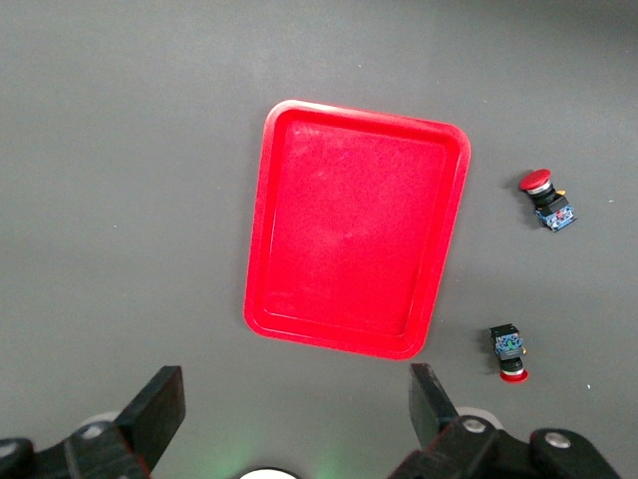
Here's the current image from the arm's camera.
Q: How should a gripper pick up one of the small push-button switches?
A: Grip it gently by its black body, without pressing the button.
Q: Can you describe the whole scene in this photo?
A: A shallow red tray with rounded corners lies on a plain grey surface. To its right are two small push-button switches with red caps, black bodies and blue parts at the base. Black gripper fingers reach in from the bottom edge of the view.
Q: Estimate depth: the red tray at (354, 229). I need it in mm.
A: 548 millimeters
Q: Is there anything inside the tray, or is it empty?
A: It is empty.
